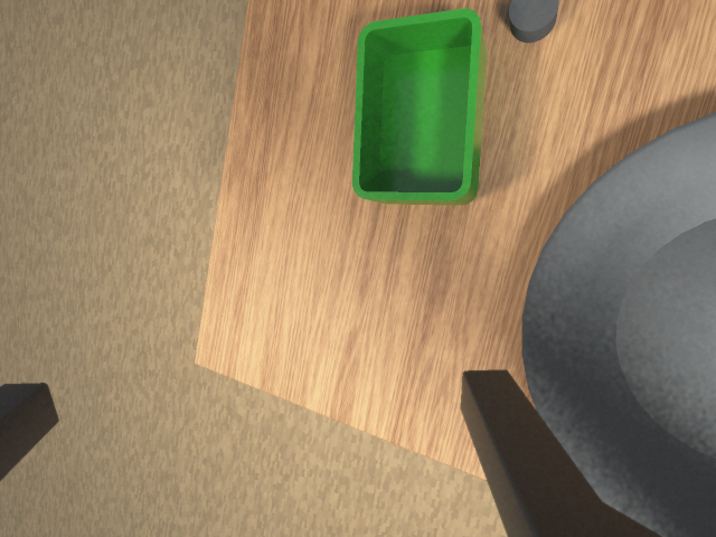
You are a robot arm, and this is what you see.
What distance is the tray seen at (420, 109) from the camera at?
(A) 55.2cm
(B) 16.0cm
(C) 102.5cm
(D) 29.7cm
D
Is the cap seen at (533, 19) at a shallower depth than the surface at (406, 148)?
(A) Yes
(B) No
A
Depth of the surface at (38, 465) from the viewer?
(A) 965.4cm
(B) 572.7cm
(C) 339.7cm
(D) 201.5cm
D
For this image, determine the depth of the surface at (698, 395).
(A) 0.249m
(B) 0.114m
A
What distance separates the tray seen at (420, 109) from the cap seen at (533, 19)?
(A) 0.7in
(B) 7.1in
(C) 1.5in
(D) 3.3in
D
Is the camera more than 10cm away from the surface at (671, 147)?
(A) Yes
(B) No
A
